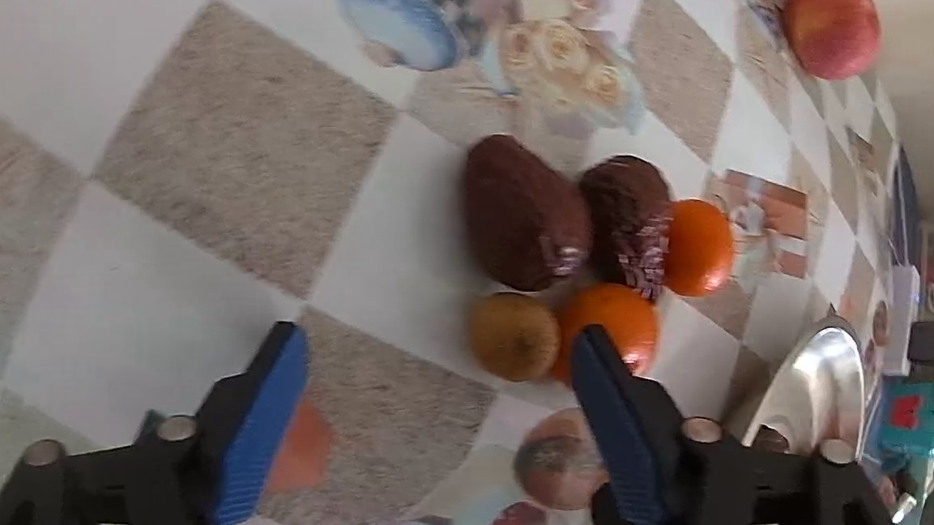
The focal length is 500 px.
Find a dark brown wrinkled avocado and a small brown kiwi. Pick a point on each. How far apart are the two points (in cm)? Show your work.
Dark brown wrinkled avocado: pixel (524, 217), depth ≈ 12.1 cm
Small brown kiwi: pixel (515, 335), depth ≈ 12.3 cm
Offset across the image ≈ 3.0 cm
Depth offset = 12.3 − 12.1 = 0.2 cm
Total distance = √(offset across the image² + depth offset²) = √(3.0² + 0.2²) = 3.0 cm
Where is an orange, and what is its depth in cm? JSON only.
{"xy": [700, 247], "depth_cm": 14.8}
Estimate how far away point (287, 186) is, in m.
0.122
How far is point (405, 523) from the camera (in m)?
0.121
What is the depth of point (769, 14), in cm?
25.0
